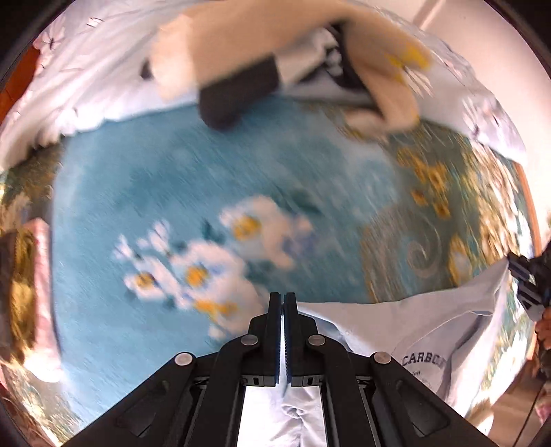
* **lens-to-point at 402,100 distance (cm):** 22.0
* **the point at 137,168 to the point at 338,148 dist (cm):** 27.7
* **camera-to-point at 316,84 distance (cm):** 24.9
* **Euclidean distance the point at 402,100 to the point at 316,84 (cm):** 13.1
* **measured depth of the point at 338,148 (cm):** 26.4
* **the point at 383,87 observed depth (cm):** 21.7
